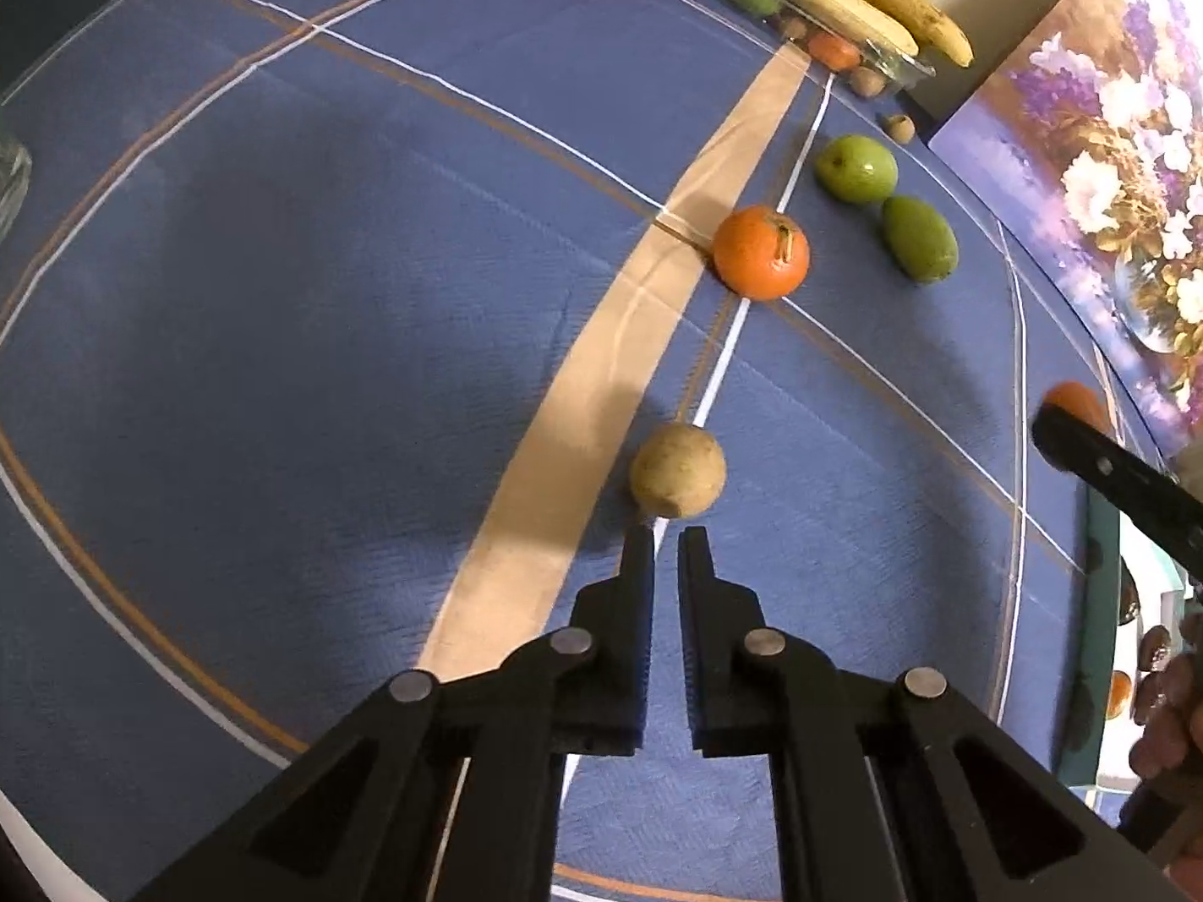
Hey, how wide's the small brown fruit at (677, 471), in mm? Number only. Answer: 26
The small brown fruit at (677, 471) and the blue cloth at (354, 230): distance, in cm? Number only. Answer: 12.3
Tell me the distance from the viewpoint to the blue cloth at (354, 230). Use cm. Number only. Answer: 13.6
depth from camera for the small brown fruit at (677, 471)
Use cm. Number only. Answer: 13.1
